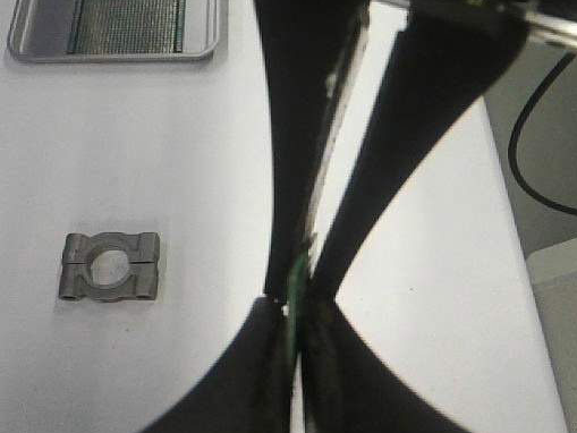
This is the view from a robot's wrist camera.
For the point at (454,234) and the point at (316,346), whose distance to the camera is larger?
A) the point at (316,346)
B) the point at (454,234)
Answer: B
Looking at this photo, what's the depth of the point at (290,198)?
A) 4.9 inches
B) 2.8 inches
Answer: A
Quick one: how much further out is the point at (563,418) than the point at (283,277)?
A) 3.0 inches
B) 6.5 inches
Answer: B
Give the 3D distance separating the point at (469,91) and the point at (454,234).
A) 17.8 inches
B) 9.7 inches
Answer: B
